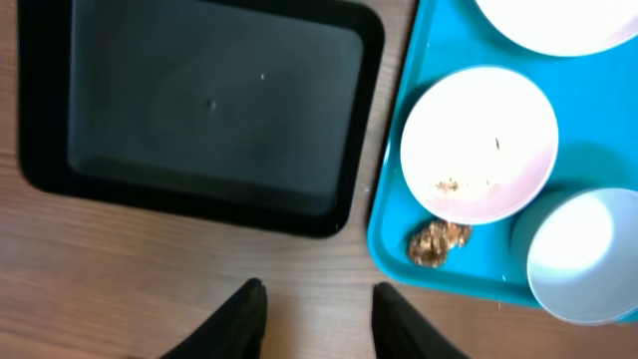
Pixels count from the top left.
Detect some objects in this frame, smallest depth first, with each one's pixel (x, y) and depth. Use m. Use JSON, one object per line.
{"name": "white bowl", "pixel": [562, 28], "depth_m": 0.266}
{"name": "white bowl", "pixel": [480, 143], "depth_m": 0.278}
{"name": "blue tray", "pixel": [594, 99], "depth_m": 0.283}
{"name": "black tray", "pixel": [251, 113], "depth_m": 0.287}
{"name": "brown food piece", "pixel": [430, 247], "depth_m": 0.289}
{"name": "white cup", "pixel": [577, 254], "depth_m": 0.308}

